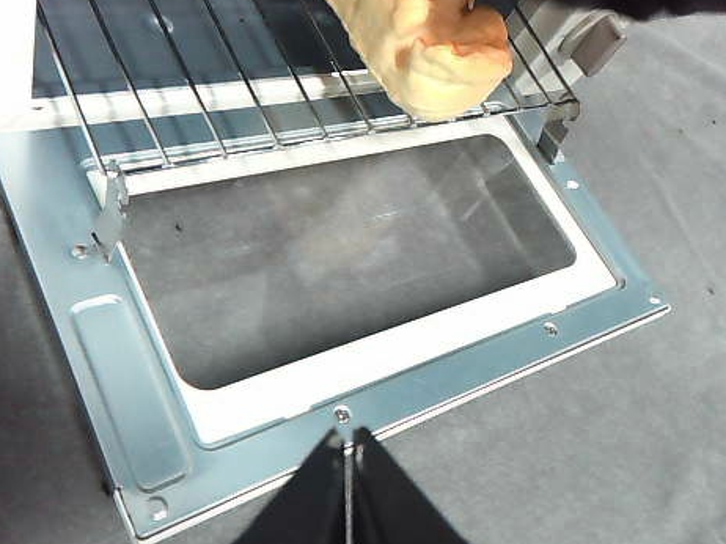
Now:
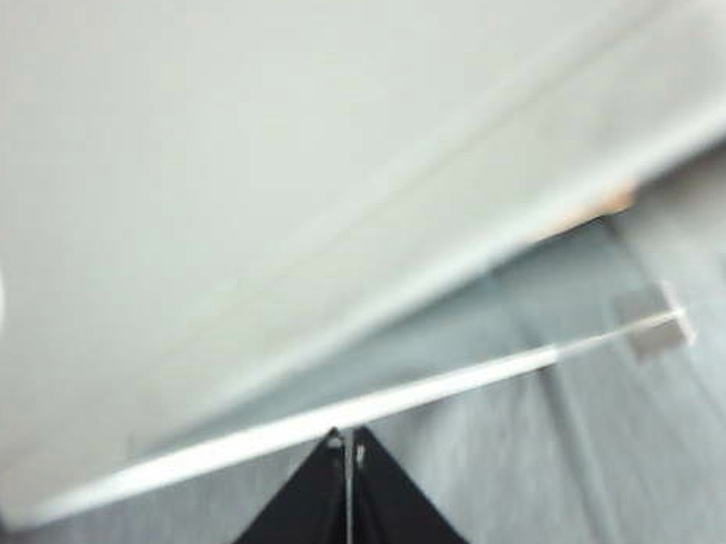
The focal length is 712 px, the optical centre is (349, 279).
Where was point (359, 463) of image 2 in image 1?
on the gripper
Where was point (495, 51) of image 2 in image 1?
out of view
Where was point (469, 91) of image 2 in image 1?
out of view
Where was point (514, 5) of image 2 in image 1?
out of view
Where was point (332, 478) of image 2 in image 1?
on the gripper
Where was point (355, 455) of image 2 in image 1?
on the gripper
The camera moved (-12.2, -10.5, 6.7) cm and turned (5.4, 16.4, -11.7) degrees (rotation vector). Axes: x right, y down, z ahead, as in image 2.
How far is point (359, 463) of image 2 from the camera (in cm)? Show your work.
Match in image 1: it moves with the camera, so can't triangulate
Estimated depth ≈ 11.4 cm
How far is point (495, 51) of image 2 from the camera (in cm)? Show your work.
Match in image 1: out of view, so can't triangulate
Estimated depth ≈ 10.0 cm
